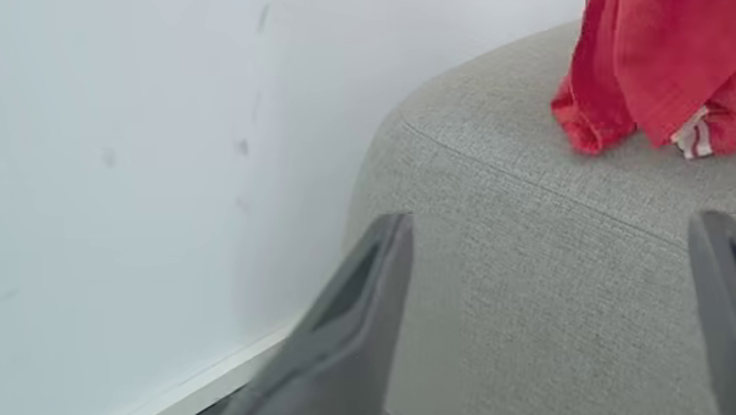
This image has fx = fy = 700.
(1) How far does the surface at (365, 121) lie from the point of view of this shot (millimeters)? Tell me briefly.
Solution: Measured from the camera, the surface at (365, 121) is 648 millimeters away.
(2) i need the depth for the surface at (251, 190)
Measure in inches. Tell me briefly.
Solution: The surface at (251, 190) has a depth from the camera of 23.6 inches.
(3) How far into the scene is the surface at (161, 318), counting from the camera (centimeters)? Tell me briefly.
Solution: The camera is separated from the surface at (161, 318) by 58.8 centimeters.
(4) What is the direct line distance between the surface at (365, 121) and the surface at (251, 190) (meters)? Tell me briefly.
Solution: Going straight from the surface at (365, 121) to the surface at (251, 190) covers 0.119 meters.
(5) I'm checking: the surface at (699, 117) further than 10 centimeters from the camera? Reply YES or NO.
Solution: YES
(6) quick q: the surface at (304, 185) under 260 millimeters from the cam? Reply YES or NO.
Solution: NO
